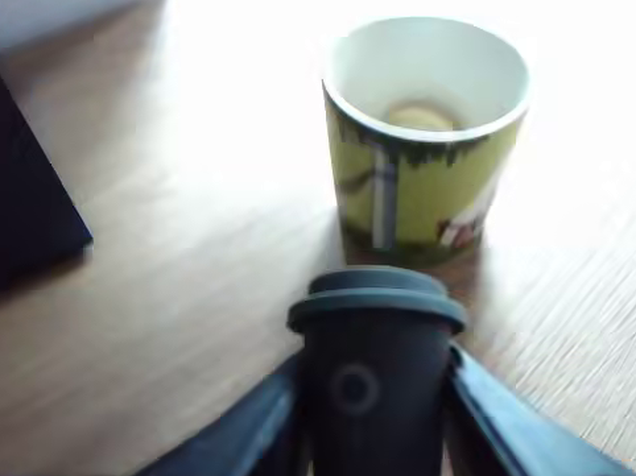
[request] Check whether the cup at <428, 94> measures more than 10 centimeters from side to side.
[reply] no
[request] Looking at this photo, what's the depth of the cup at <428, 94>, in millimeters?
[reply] 283 millimeters
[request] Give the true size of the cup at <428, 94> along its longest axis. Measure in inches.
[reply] 4.2 inches
